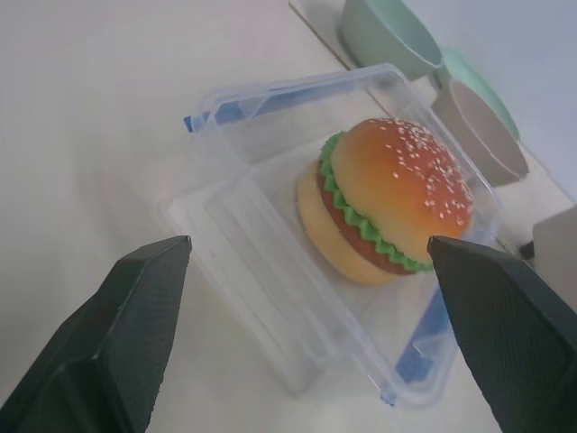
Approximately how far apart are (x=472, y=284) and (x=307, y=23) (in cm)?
35.9

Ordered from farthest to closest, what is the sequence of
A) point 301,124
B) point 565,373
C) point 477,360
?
1. point 301,124
2. point 477,360
3. point 565,373

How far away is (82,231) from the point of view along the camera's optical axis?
144 millimetres

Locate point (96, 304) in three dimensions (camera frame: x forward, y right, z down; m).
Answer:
(0.063, -0.035, 0.016)

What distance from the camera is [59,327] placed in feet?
0.21

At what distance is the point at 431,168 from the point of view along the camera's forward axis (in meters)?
0.20

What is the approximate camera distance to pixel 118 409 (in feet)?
0.20

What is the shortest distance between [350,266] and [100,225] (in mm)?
126

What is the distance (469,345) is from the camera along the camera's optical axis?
0.08 meters

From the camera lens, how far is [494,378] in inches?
2.83

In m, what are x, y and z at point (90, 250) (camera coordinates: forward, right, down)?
(0.142, -0.079, 0.013)

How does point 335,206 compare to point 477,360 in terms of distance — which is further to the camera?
point 335,206

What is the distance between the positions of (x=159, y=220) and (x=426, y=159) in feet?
0.48

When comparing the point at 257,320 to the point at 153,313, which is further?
the point at 257,320

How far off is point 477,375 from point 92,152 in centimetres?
17.1

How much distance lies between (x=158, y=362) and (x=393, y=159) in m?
0.15

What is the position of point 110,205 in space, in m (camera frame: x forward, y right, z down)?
(0.156, -0.078, -0.006)

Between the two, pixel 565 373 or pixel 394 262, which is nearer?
pixel 565 373

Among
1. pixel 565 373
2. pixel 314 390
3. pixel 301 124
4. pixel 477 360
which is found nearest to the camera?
pixel 565 373

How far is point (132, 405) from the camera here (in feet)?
0.21

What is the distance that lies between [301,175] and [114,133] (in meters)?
0.11

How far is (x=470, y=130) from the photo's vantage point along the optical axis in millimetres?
295

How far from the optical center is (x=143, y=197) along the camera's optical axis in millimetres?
166
